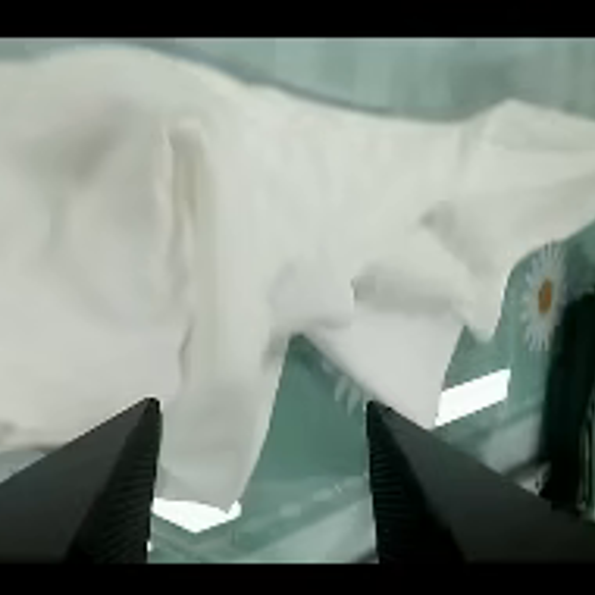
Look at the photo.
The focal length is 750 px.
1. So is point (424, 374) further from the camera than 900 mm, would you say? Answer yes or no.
no
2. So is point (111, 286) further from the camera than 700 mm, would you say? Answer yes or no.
no
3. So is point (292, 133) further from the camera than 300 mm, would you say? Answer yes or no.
yes
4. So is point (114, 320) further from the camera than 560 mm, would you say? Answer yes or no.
no
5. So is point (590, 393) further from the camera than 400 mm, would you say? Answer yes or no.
yes
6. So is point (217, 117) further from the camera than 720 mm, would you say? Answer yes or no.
no
